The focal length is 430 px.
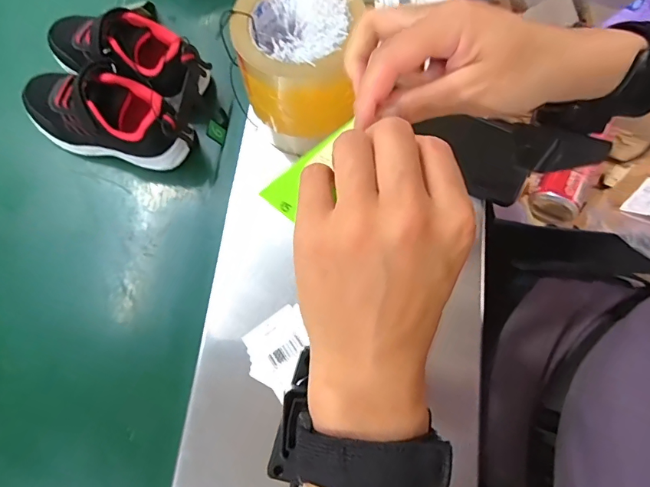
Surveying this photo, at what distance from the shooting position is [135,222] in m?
0.434

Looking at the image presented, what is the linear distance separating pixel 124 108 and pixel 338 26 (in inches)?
9.09

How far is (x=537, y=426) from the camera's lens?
1.034 ft

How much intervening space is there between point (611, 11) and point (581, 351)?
19.72 inches

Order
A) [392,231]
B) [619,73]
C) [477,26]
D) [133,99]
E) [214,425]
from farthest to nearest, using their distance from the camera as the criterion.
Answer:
1. [133,99]
2. [214,425]
3. [619,73]
4. [477,26]
5. [392,231]

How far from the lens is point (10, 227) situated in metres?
0.442

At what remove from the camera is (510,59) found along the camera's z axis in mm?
210

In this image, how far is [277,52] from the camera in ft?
1.073

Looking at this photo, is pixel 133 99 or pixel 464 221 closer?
pixel 464 221

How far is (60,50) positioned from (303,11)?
0.976ft

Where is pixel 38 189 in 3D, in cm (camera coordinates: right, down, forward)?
(-30.1, -5.7, 45.1)

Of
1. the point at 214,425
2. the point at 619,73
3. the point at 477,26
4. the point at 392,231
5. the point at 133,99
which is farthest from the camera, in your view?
the point at 133,99

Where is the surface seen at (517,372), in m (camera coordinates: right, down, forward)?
(0.159, 0.107, 0.354)

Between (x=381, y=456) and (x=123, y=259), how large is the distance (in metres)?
0.344

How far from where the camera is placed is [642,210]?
45.6 centimetres

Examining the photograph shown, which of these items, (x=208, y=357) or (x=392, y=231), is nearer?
(x=392, y=231)

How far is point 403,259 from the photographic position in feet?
0.535

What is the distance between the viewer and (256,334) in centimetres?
35.5

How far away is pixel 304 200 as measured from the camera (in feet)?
0.605

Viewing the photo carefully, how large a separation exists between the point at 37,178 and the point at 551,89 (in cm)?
48.2

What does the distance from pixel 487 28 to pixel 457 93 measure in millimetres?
31

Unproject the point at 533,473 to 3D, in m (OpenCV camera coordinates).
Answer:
(0.149, 0.165, 0.307)

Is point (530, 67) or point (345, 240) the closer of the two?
point (345, 240)
